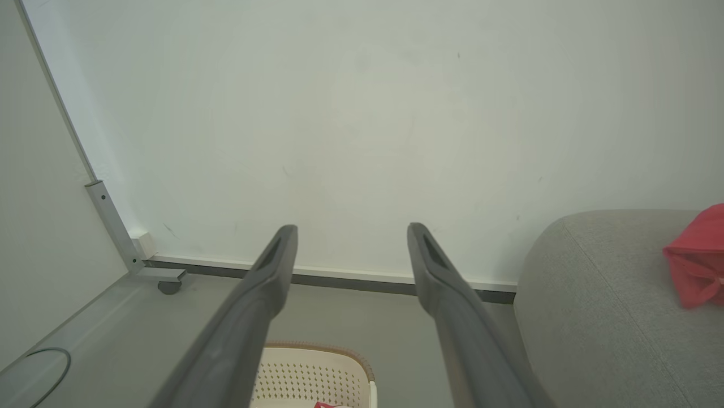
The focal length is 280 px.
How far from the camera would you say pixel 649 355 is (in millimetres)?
250

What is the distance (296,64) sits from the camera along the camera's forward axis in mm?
566

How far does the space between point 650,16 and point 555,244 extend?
1.294ft

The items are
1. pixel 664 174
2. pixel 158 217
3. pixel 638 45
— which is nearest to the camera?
pixel 638 45

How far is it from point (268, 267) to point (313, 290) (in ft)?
2.475

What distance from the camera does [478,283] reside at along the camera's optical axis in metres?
0.693

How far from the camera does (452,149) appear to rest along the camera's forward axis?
0.570 meters

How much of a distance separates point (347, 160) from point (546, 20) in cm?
43.6

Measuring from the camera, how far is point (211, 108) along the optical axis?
65.0 centimetres

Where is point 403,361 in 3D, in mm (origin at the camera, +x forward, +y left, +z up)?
(595, -89, -295)

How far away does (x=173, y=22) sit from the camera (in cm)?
58.0

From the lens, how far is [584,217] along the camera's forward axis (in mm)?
455

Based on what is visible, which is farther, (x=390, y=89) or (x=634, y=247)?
(x=390, y=89)

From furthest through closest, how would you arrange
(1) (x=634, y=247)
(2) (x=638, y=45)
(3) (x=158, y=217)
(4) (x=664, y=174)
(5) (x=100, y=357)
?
(3) (x=158, y=217), (5) (x=100, y=357), (4) (x=664, y=174), (2) (x=638, y=45), (1) (x=634, y=247)

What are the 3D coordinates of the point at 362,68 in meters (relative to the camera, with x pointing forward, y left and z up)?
(0.542, 0.000, 0.311)

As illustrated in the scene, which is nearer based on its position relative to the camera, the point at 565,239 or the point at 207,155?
the point at 565,239

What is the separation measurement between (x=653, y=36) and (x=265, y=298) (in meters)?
0.687

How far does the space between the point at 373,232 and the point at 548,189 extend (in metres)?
0.396

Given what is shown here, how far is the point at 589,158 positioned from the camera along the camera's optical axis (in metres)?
0.520

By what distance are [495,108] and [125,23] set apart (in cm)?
83.8

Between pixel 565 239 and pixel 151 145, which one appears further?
pixel 151 145

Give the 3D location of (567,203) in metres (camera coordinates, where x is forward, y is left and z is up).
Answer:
(0.567, -0.427, 0.047)

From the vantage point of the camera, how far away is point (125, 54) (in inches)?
25.03
